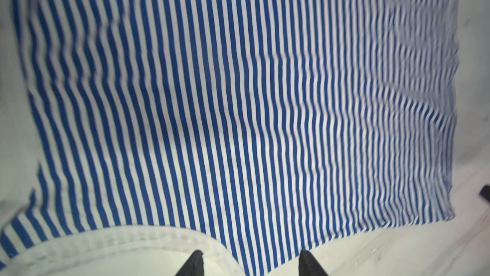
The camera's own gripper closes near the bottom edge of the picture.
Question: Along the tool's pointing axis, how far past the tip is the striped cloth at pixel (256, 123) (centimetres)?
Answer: 13.4 centimetres

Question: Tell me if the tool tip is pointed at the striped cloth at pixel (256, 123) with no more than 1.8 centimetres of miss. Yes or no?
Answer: No

